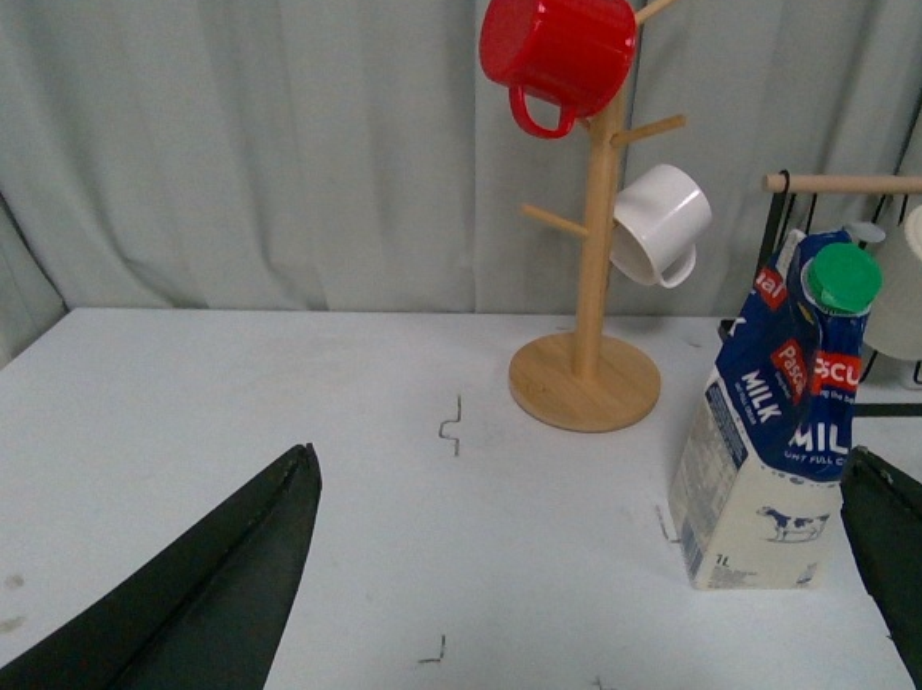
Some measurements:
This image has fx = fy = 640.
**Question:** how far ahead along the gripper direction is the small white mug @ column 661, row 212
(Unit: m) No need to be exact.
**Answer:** 0.35 m in the pointing direction.

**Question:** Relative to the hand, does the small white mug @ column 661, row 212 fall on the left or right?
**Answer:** Easy: right.

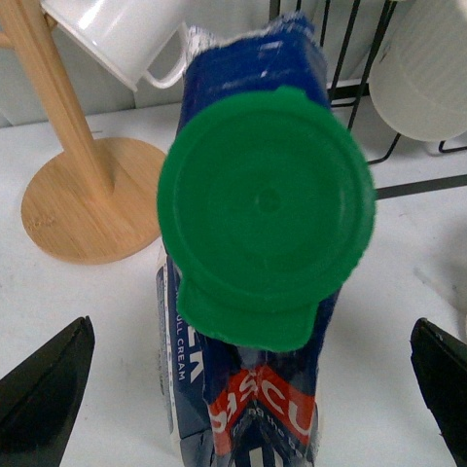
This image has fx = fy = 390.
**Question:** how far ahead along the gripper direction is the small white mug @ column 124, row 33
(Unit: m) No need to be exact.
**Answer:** 0.15 m in the pointing direction.

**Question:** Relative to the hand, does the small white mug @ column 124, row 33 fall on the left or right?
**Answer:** Easy: left.

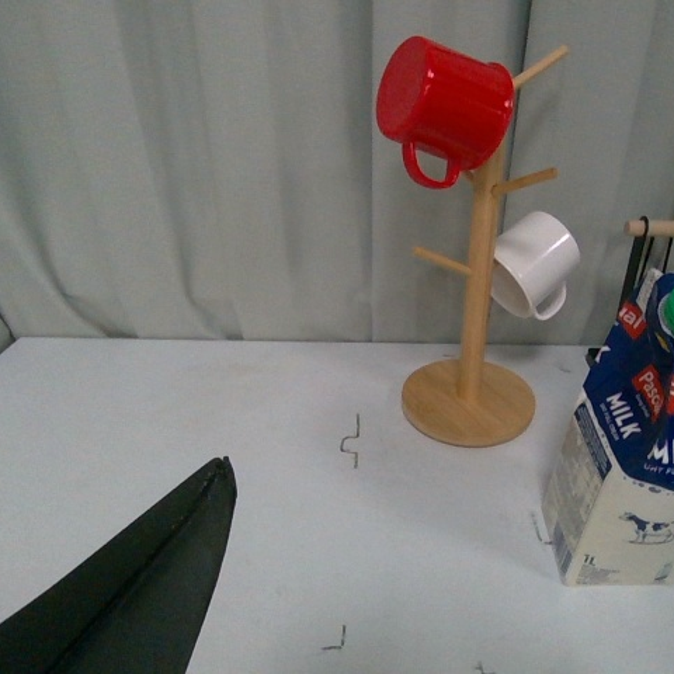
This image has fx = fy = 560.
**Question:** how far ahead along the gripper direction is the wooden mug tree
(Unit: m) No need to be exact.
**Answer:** 0.34 m in the pointing direction.

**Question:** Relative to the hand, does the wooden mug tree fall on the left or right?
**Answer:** Easy: right.

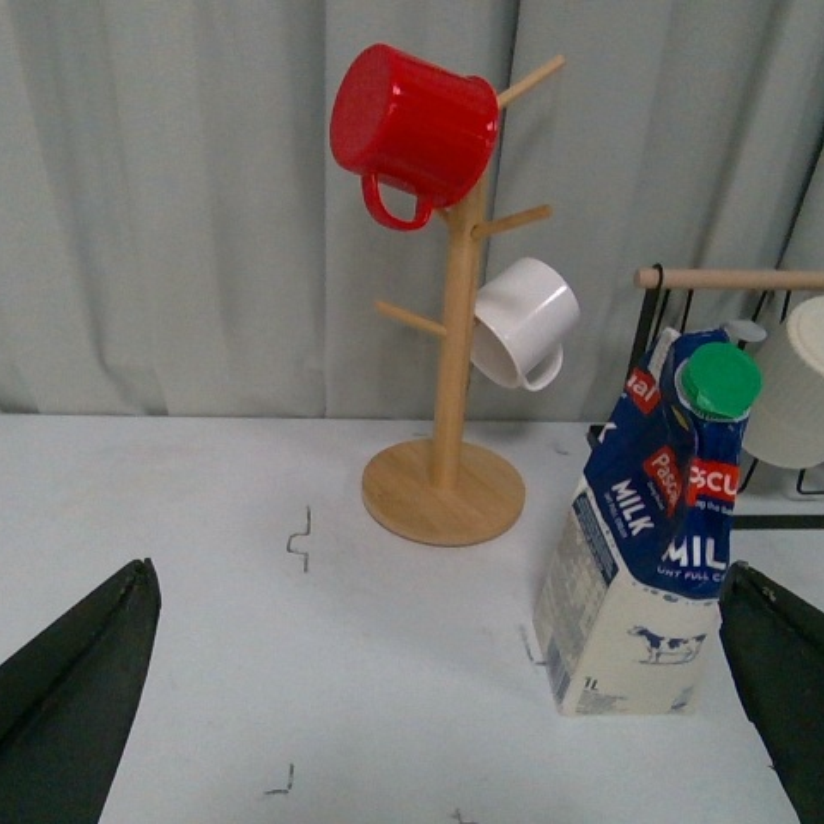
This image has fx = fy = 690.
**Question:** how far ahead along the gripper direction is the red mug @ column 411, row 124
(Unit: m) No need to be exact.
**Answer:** 0.29 m in the pointing direction.

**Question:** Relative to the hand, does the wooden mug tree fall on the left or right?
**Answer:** Easy: right.

